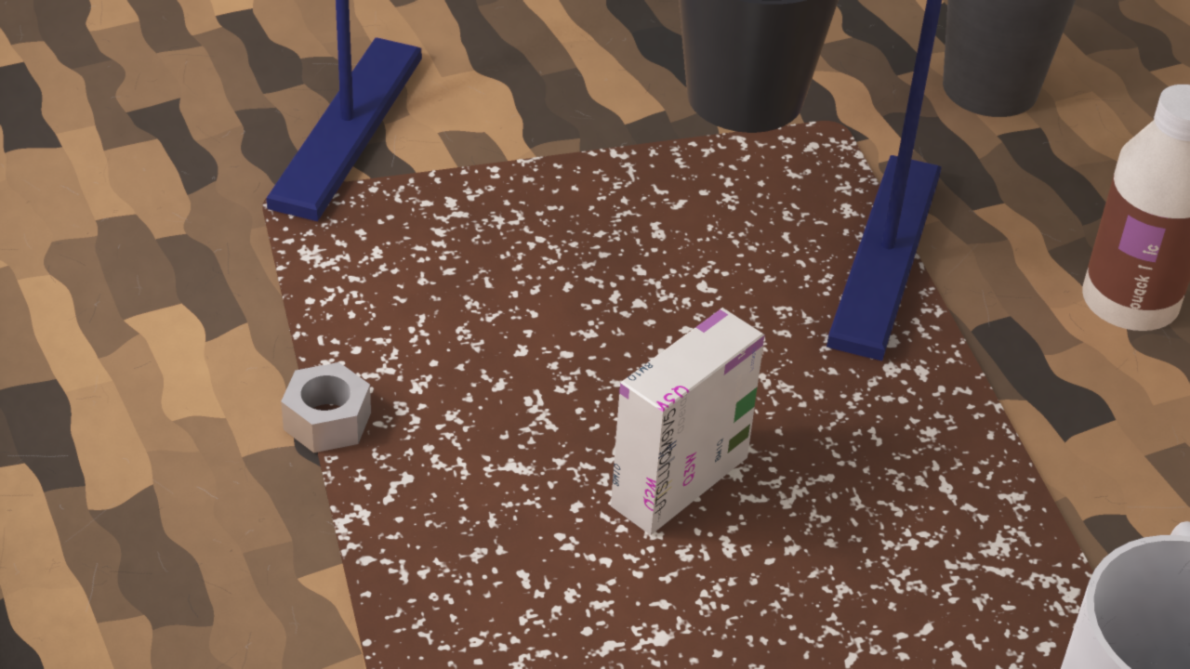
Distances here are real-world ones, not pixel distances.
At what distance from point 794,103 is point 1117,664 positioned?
0.34 meters

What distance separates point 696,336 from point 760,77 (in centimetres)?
13.1

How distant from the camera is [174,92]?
1.24 metres

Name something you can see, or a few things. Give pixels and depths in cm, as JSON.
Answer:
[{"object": "nut", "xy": [321, 392], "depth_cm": 105.0}]

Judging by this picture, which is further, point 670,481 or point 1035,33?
point 1035,33

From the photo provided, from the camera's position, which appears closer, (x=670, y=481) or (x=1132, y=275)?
(x=670, y=481)

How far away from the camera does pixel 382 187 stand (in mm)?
1181

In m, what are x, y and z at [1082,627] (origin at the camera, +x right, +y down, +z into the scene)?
(0.198, 0.119, 0.856)

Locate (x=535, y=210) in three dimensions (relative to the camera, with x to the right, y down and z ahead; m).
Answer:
(-0.033, -0.069, 1.172)

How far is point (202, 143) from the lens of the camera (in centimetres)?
120.4

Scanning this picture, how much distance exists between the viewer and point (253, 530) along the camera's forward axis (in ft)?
3.27

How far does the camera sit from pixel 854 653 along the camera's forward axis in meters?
0.96

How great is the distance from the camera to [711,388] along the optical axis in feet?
3.18

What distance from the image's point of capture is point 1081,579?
1.00 m

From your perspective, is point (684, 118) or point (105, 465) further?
point (684, 118)

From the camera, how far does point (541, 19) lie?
130.8 cm

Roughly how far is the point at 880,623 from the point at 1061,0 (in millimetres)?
415

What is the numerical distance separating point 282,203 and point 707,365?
304 mm
